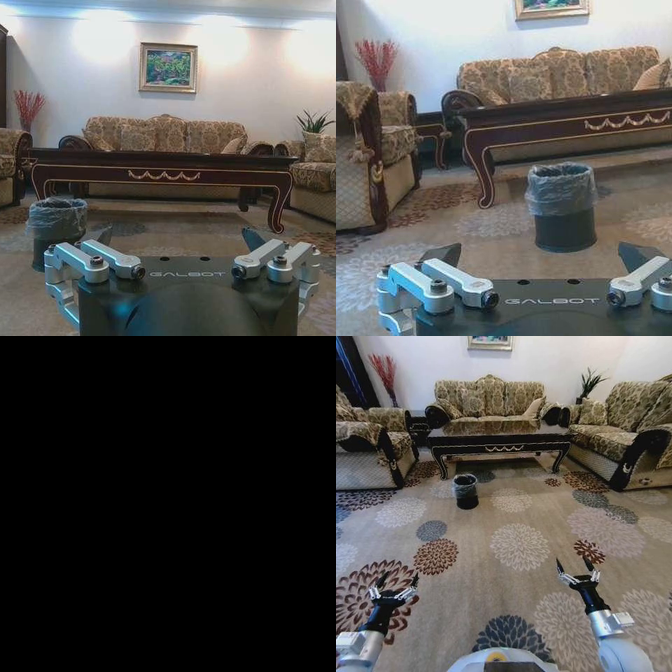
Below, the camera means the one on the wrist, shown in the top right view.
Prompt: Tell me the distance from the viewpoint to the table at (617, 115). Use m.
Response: About 1.720 m from the camera.

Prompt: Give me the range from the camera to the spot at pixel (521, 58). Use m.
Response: Roughly 3.452 m.

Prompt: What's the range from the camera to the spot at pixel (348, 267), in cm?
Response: 125.4 cm or so.

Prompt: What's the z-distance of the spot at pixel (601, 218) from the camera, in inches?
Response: That's 56.3 in.

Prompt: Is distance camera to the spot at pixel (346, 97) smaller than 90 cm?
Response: No.

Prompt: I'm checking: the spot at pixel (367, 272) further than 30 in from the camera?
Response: Yes.

